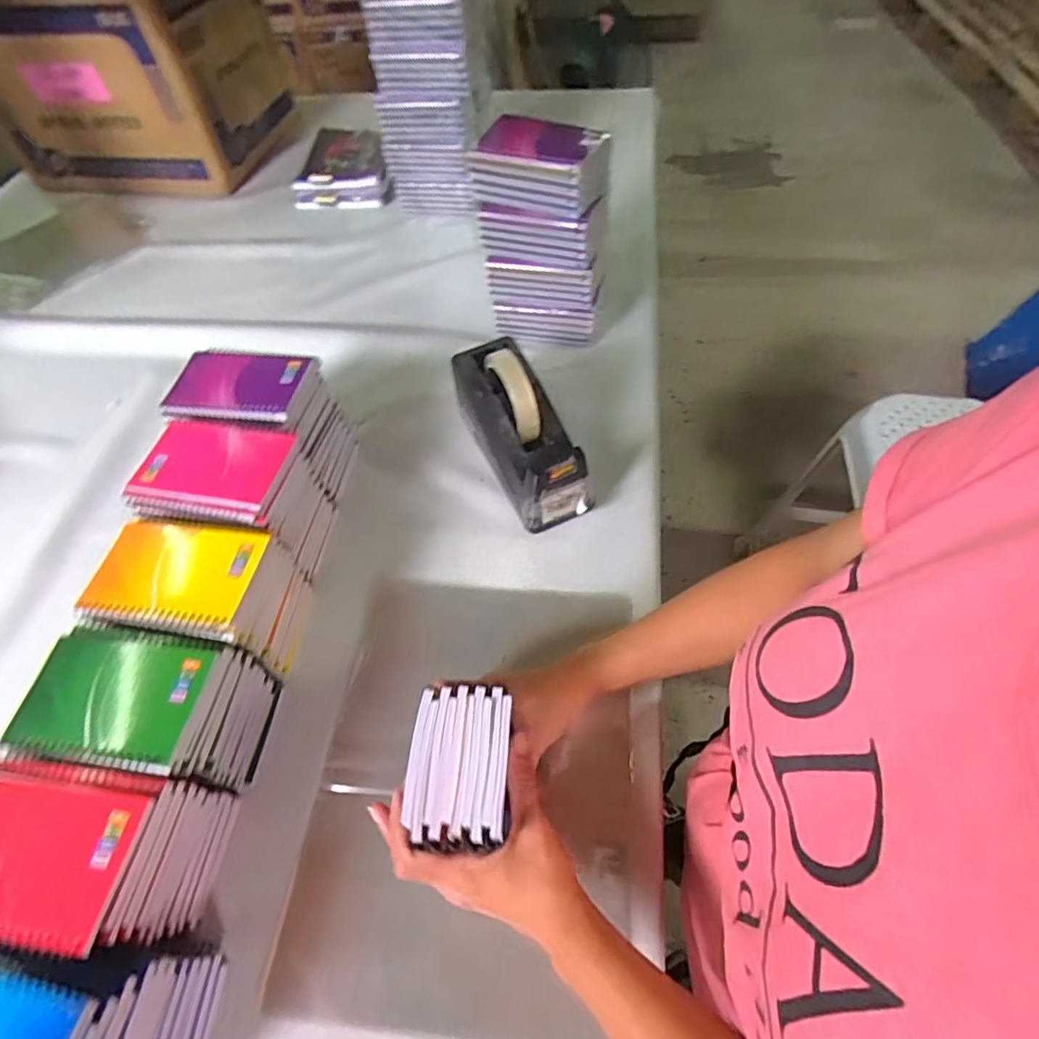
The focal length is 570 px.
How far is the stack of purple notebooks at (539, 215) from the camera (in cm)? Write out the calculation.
Endpoints: (540, 118), (527, 341)
Actual span ≈ 26.4 cm
Span in pixels = √((540 − 527)² + (341 − 118)²) = 223 px
Distance = focal length × actual span / span in pixels = 570 × 26.4 / 223 = 67.5 cm
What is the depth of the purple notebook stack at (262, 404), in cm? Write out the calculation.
Endpoints: (185, 365), (356, 454)
Actual span ≈ 20.5 cm
Span in pixels = √((356 − 185)² + (454 − 365)²) = 193 px
Distance = focal length × actual span / span in pixels = 570 × 20.5 / 193 = 60.5 cm
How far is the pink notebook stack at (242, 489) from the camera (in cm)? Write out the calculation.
Endpoints: (151, 447), (335, 519)
Actual span ≈ 19.3 cm
Span in pixels = √((335 − 151)² + (519 − 447)²) = 198 px
Distance = focal length × actual span / span in pixels = 570 × 19.3 / 198 = 55.6 cm
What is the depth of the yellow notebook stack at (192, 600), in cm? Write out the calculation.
Endpoints: (102, 561), (306, 622)
Actual span ≈ 18.8 cm
Span in pixels = √((306 − 102)² + (622 − 561)²) = 213 px
Distance = focal length × actual span / span in pixels = 570 × 18.8 / 213 = 50.3 cm
